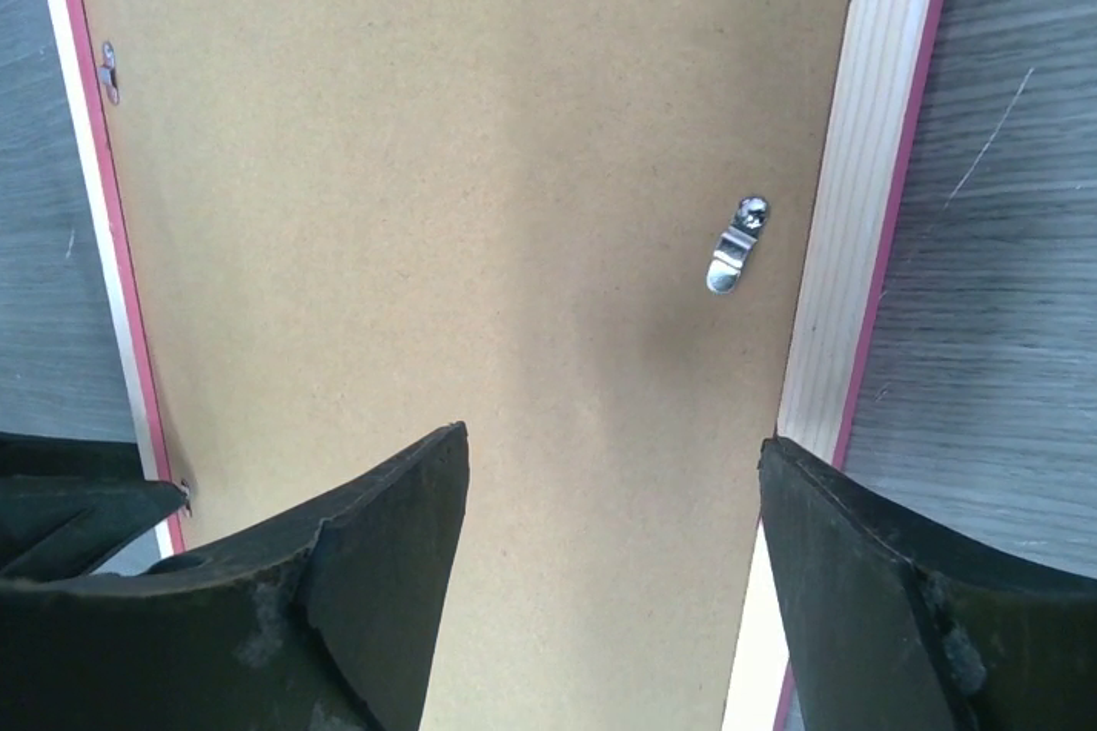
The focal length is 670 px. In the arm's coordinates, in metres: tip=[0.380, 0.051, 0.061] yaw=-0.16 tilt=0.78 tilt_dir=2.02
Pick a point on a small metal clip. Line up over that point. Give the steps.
Small metal clip: pixel (738, 241)
Spot straight below the gripper: (680, 400)
Gap right in the image: about 0.015 m
Gap up in the image: about 0.044 m
Image right, in the arm's axes = (cos(yaw), sin(yaw)) = (cos(-0.16), sin(-0.16)) = (0.987, -0.159)
Image up, in the arm's axes = (-sin(yaw), cos(yaw)) = (0.159, 0.987)
Move = gap right * image right + gap up * image up = 0.015 * (0.987, -0.159) + 0.044 * (0.159, 0.987) = (0.022, 0.041) m
New position = tip + move = (0.380, 0.051) + (0.022, 0.041) = (0.402, 0.092) m
Distance to move = sqrt(0.022^2 + 0.041^2) = 0.047 m
Lined up to begin with (within 0.02 m)? 0.047 >= 0.02, so no
